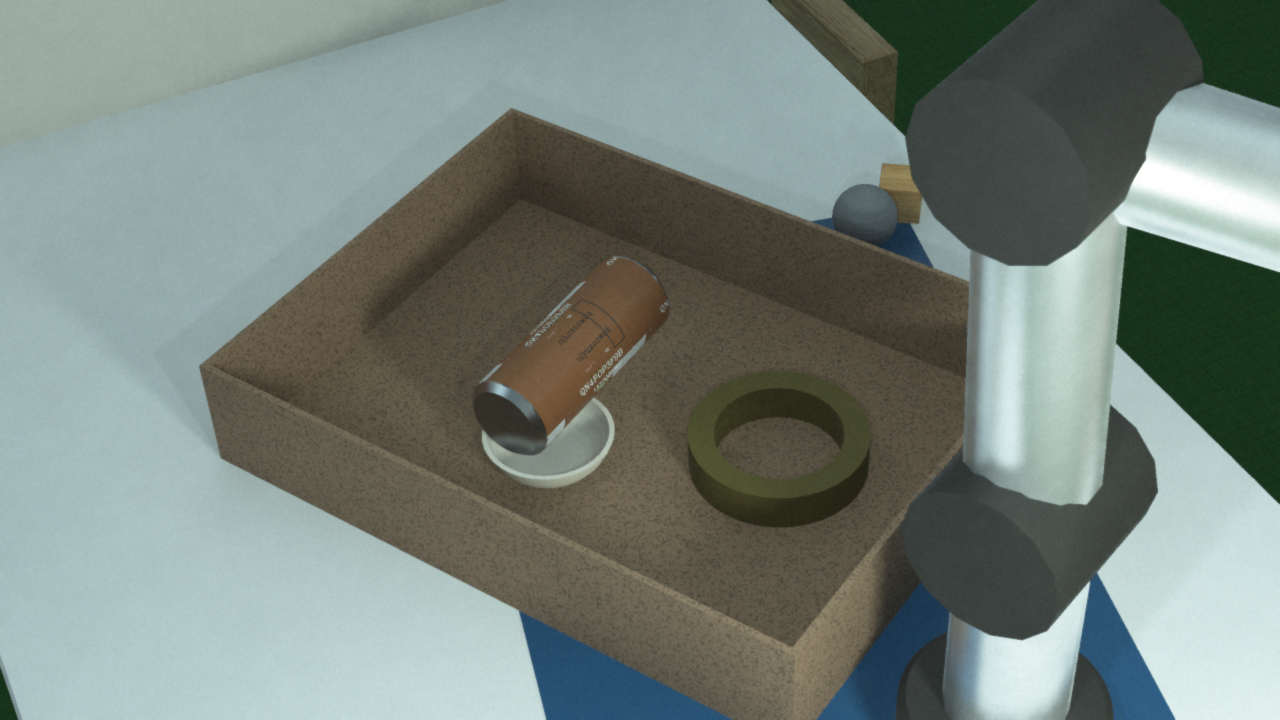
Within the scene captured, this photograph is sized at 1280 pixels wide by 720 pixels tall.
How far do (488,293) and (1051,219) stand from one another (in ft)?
2.023

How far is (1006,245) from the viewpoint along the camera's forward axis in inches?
32.07

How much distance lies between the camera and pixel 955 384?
1.274m

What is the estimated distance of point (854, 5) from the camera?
316.3 cm

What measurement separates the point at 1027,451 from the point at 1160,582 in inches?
11.71

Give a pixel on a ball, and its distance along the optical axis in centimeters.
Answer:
(865, 214), 134.8 centimeters

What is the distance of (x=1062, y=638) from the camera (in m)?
0.982

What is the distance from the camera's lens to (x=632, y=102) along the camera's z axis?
151.3cm

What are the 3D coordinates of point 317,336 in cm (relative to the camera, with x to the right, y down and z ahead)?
(-19.8, -1.4, 128.4)

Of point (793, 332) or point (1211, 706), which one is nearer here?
point (1211, 706)

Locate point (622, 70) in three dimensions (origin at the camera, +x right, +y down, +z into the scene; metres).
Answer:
(-0.013, -0.214, 1.544)

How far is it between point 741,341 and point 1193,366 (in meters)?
1.374

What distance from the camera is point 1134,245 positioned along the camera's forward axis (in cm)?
271.7

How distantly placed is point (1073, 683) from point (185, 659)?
474 millimetres

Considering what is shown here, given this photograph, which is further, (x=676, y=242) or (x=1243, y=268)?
(x=1243, y=268)

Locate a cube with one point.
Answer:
[902, 191]

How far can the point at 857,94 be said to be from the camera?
1.511m

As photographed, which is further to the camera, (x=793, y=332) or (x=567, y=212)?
(x=567, y=212)

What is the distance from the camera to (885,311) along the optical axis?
128.4 cm
